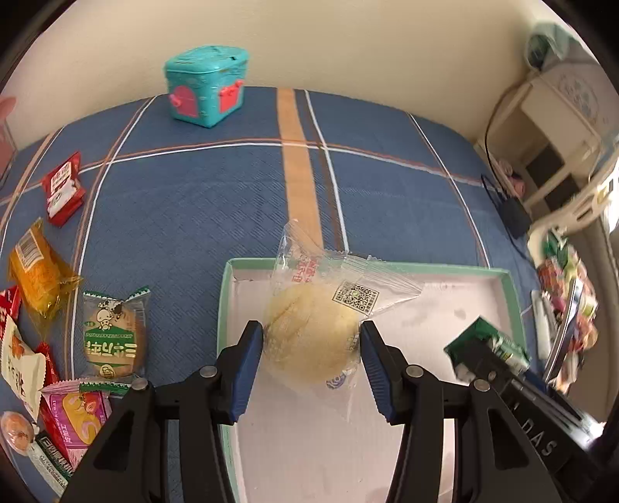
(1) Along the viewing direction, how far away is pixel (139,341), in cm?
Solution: 11.8 cm.
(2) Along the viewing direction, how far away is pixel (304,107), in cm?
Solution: 27.3 cm.
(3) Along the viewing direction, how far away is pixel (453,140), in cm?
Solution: 36.6 cm.
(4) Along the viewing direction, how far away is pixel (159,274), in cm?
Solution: 15.0 cm.
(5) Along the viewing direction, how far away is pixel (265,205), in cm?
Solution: 19.2 cm.
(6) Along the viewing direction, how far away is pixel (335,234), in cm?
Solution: 19.8 cm.
